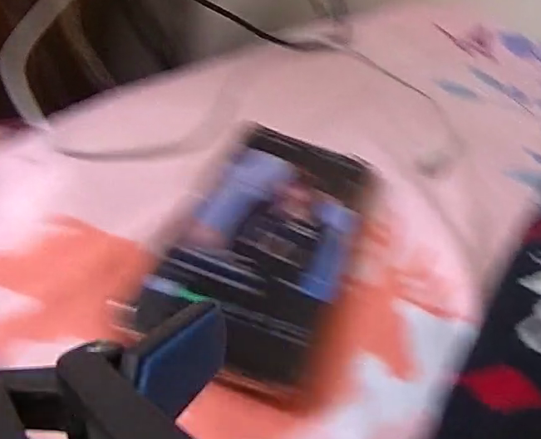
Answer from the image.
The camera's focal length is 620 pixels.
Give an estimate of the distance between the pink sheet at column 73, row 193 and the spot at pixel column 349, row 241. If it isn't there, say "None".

14.0 cm

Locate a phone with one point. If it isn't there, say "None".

column 268, row 260

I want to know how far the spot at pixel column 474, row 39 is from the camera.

61.9 cm

